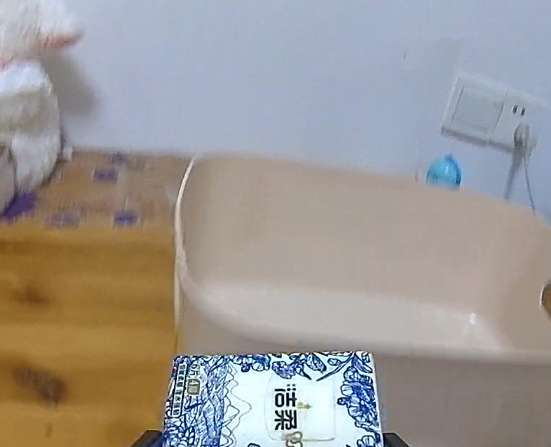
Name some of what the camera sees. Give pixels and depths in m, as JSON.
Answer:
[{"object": "blue-and-white tissue pack", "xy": [273, 430], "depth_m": 0.130}, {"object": "beige plastic basket", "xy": [387, 306], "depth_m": 0.448}, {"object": "white plush toy", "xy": [6, 69], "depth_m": 0.469}]

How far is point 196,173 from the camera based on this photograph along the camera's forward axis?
35.7 centimetres

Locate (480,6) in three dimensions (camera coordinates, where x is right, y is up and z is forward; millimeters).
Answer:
(275, 307, 659)

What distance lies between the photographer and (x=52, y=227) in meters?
0.470

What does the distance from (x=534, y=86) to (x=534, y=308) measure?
0.470 meters

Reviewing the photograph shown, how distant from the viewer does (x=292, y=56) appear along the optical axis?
0.651 meters

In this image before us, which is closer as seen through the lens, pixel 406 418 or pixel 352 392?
pixel 352 392

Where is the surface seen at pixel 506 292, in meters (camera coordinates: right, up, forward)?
(0.202, -0.055, 0.438)

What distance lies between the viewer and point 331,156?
732mm

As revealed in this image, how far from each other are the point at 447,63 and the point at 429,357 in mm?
574

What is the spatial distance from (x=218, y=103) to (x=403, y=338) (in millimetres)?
385

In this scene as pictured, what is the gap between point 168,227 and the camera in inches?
20.19

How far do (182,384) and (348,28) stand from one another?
594 millimetres

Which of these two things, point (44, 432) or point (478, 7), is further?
point (478, 7)

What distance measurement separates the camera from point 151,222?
1.684 feet

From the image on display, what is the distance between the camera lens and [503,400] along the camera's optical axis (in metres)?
0.248

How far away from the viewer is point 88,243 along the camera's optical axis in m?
0.459

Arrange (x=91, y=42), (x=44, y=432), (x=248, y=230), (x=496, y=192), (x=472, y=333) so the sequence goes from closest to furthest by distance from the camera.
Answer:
(x=44, y=432) < (x=248, y=230) < (x=472, y=333) < (x=91, y=42) < (x=496, y=192)
